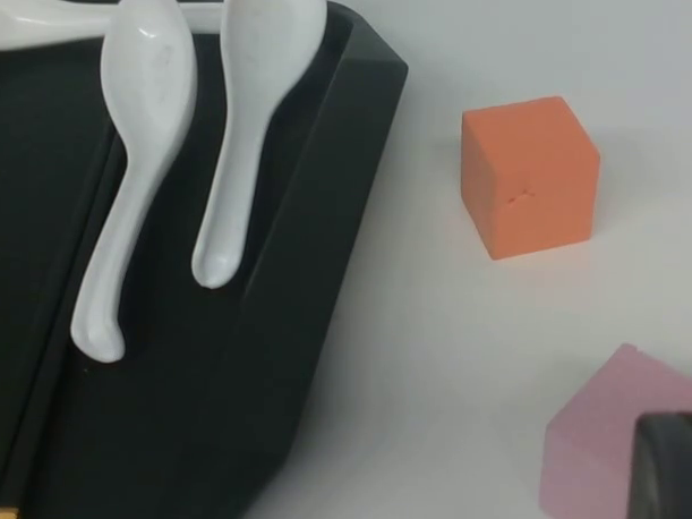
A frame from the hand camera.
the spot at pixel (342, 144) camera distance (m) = 0.34
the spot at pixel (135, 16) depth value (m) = 0.39
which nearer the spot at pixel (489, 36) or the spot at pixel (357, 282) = spot at pixel (357, 282)
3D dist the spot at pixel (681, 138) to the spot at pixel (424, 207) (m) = 0.10
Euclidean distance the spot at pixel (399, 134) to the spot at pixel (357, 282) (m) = 0.08
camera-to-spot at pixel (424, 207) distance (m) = 0.35
